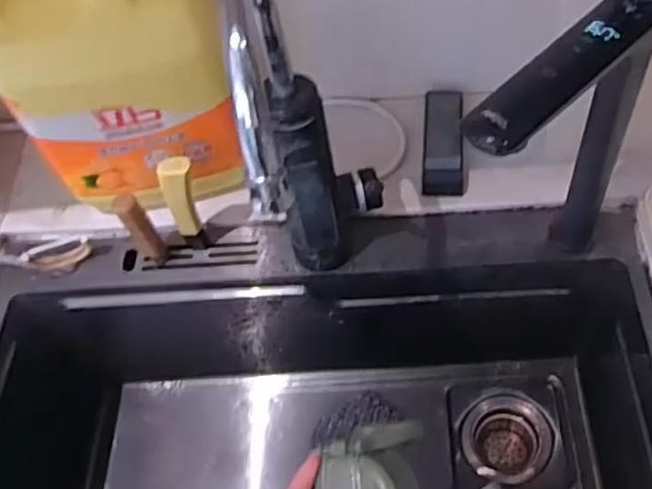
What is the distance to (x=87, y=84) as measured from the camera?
64.3cm

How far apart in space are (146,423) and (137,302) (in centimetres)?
19.9

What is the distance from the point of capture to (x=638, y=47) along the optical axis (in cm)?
46.8

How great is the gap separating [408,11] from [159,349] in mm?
512

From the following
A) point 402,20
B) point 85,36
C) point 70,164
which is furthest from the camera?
point 402,20

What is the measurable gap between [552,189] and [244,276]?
13.42 inches

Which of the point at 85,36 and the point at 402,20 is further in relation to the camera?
the point at 402,20

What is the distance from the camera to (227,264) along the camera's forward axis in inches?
28.20

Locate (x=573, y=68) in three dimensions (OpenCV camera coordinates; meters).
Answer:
(0.161, -0.113, 0.415)

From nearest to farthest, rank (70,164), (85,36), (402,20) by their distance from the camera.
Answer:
(85,36), (70,164), (402,20)

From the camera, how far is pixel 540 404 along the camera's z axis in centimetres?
78.8

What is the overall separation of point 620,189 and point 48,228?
2.013 ft

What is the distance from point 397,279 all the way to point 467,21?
0.303 meters

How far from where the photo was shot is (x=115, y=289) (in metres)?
0.726

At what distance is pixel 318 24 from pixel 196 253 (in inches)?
10.92

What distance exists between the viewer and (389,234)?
0.702 metres

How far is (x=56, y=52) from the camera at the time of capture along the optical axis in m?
0.617

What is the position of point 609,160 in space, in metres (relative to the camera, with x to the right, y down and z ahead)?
(0.256, -0.075, 0.570)

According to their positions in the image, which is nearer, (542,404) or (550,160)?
(550,160)

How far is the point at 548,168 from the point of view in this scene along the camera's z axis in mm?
703

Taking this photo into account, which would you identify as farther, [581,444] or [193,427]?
[193,427]

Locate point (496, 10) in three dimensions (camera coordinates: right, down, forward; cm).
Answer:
(19.4, -26.1, 73.8)

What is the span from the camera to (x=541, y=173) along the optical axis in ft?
2.308
